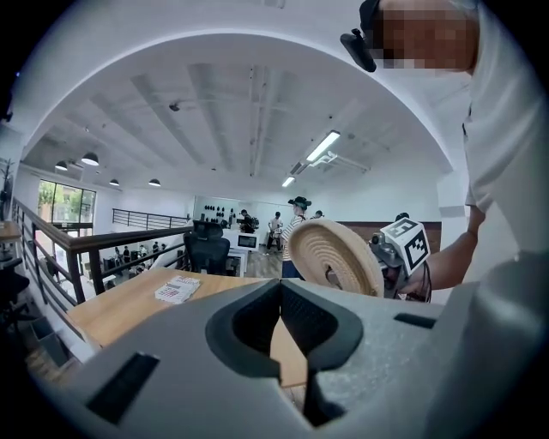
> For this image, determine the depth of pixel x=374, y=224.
about 103.9 in
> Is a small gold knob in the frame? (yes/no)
no
